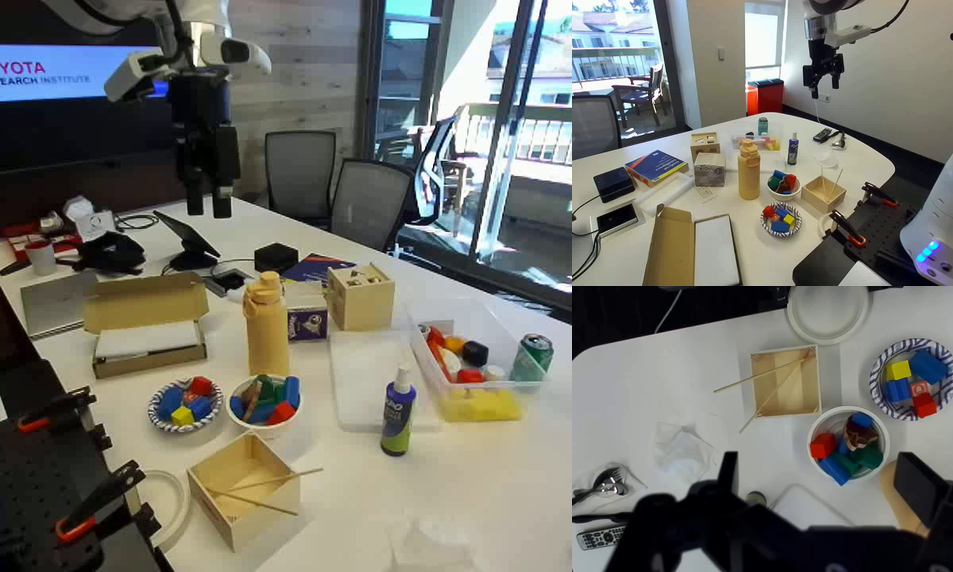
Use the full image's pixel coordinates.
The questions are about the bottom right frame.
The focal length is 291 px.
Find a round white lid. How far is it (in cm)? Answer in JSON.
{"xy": [829, 310], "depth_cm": 56.6}
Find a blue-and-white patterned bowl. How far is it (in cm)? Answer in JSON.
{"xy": [876, 382], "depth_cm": 56.2}
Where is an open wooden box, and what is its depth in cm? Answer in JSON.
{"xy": [801, 393], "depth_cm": 61.3}
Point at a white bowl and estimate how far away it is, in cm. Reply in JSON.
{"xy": [842, 408], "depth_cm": 54.4}
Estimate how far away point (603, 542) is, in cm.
80.6
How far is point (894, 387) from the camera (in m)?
0.553
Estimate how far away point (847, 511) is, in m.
0.654
